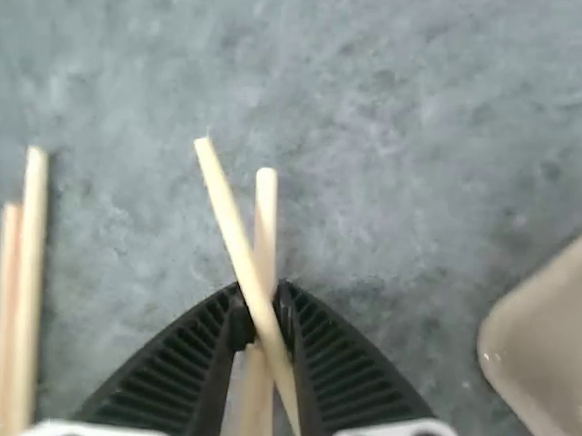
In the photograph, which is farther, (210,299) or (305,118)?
(305,118)

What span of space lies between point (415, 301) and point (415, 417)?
7.4cm

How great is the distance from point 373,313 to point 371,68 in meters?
0.09

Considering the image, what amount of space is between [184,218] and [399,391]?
0.09m

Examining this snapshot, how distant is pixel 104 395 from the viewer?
84 millimetres

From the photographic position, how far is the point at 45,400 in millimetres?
140

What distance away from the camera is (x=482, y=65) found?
15.8cm

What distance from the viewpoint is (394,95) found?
0.513 feet

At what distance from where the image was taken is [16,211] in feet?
0.46

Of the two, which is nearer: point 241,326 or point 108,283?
point 241,326

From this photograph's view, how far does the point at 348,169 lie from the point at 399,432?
9.5 centimetres

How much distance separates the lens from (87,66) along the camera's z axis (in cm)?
14.7

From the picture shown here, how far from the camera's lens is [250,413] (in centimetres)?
12.9

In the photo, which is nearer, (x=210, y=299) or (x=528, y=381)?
(x=210, y=299)

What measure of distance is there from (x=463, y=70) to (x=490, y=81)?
0.01 m

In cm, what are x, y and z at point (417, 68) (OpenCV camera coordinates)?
(4.5, -5.3, 15.7)

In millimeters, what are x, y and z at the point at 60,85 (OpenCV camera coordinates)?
(-75, -43, 146)

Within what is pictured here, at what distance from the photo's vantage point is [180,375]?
0.292 ft

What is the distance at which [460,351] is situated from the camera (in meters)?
0.15

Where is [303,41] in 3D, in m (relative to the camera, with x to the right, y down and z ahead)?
(0.004, -0.062, 0.155)

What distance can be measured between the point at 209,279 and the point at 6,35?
0.10m
